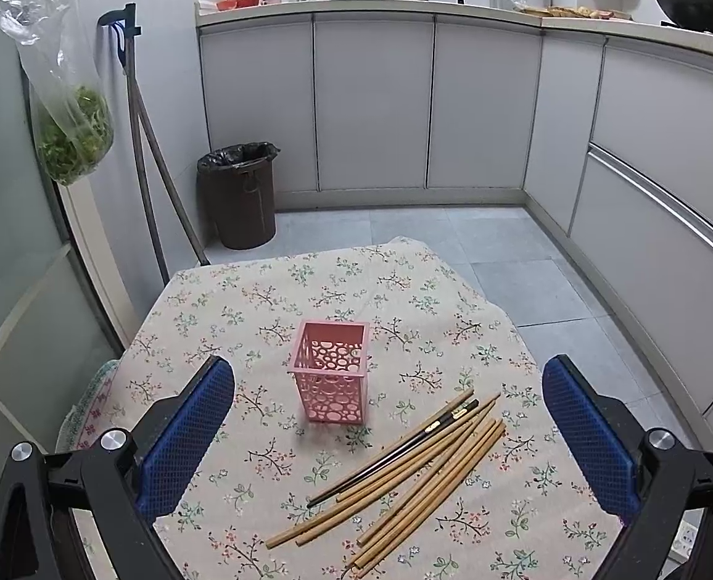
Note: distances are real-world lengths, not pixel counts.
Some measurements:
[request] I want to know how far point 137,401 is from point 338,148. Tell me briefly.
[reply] Straight line: 110.6 centimeters.
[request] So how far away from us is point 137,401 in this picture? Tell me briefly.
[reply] I'd say 45.0 centimeters.
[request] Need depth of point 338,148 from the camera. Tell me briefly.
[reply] I'd say 130.1 centimeters.
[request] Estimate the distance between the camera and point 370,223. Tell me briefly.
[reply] That's 138.6 centimeters.
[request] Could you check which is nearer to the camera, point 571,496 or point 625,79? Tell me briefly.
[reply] It's point 571,496.
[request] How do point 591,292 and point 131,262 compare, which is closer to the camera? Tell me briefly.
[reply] Should be point 131,262.
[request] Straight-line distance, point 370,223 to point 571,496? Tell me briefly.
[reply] My estimate is 117.9 centimeters.
